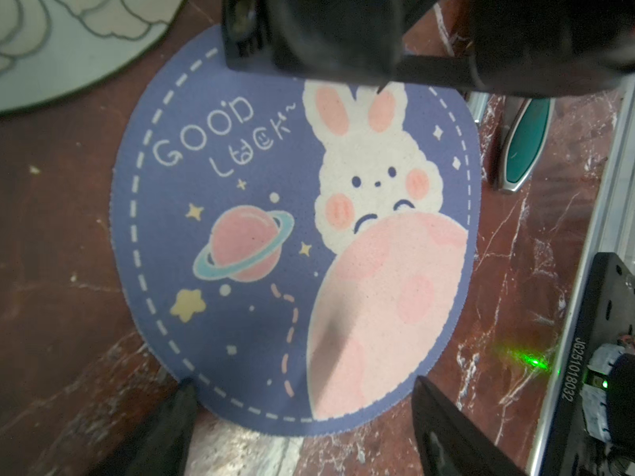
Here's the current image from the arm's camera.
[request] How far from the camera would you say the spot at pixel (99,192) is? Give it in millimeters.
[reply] Estimated at 85 millimeters.
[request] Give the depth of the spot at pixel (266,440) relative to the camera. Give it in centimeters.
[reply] It's 10.9 centimeters away.
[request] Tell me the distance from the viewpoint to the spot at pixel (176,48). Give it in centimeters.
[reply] Looks like 9.6 centimeters.
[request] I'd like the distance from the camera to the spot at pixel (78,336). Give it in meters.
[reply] Its depth is about 0.082 meters.
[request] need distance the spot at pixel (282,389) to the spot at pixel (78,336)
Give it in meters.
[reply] Straight line: 0.074 meters.
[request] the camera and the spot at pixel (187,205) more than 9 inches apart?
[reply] no
